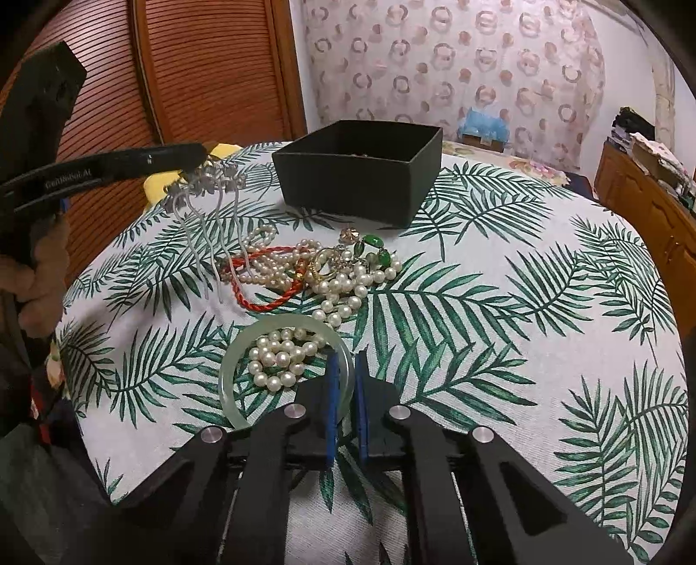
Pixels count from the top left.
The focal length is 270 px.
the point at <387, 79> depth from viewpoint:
1.541m.
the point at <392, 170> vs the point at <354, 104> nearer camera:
The point at <392, 170>.
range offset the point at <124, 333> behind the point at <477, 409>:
0.053m.
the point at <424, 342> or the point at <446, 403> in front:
The point at <446, 403>.
